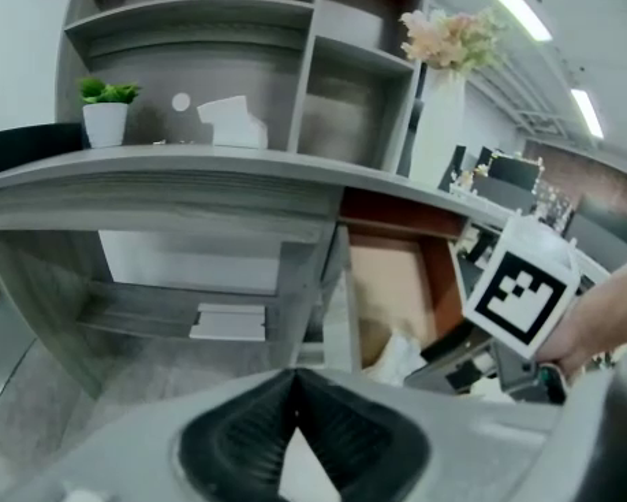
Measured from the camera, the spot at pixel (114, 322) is 385 mm away.
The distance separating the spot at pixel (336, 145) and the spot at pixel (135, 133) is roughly 553 mm.
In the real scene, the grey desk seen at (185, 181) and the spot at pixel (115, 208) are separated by 89 mm, point to point.
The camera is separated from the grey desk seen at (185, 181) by 172 mm.
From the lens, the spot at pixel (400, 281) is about 302 mm away.
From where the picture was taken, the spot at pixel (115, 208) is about 161 mm away.
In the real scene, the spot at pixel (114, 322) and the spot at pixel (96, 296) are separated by 132 mm, point to point.
